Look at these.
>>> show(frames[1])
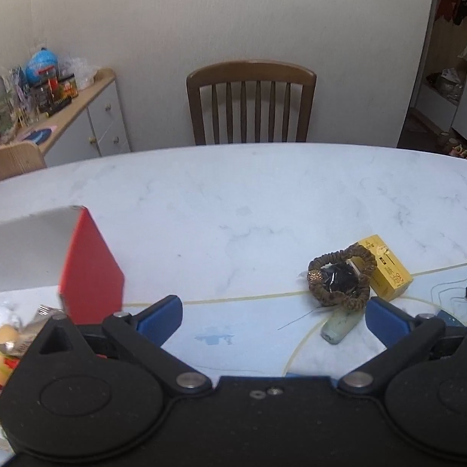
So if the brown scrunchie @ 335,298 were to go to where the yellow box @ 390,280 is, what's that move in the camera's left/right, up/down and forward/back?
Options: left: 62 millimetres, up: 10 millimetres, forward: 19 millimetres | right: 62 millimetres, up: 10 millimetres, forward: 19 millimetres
right: 62 millimetres, up: 10 millimetres, forward: 19 millimetres
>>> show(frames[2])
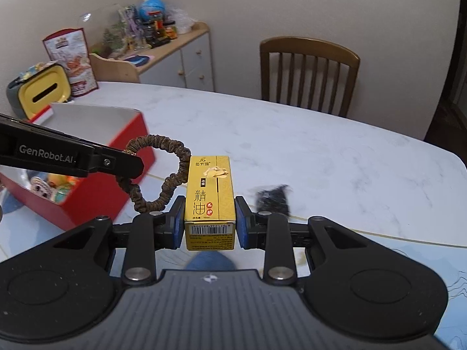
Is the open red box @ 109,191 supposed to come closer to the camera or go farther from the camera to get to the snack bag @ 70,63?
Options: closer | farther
farther
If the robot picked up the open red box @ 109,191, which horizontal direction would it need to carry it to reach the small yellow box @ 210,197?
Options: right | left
right
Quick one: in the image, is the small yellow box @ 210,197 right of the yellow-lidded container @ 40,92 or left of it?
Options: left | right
right
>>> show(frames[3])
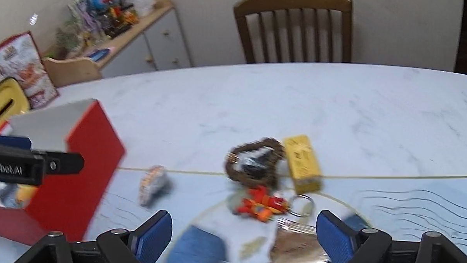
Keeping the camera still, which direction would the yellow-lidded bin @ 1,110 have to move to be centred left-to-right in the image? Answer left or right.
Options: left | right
right
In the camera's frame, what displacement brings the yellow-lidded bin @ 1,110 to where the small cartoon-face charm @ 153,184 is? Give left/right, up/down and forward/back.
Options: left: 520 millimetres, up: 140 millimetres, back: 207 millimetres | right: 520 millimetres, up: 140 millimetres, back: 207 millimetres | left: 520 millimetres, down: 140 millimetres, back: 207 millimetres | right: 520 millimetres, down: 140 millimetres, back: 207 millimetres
right: 520 millimetres, down: 140 millimetres, back: 207 millimetres
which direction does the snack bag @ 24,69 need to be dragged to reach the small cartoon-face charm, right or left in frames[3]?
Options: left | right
right
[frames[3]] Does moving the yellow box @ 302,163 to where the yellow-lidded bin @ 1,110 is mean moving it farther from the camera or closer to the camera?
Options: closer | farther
farther
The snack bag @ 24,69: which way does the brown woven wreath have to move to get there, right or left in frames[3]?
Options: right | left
left
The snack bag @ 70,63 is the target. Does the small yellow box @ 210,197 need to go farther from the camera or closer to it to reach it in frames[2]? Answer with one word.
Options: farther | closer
farther
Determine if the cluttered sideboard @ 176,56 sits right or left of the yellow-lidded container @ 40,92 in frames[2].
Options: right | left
right
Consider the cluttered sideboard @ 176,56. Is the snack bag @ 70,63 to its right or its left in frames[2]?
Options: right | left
left
